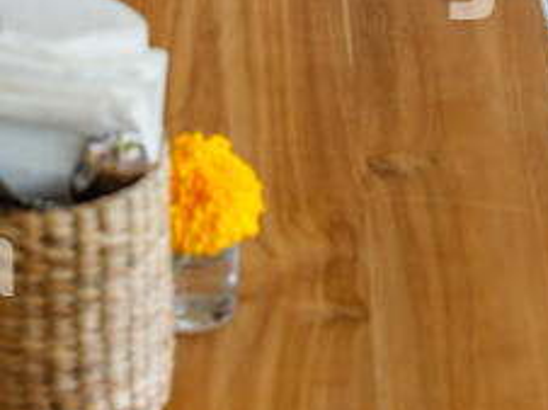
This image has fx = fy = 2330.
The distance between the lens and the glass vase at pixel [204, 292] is 1.9 metres.
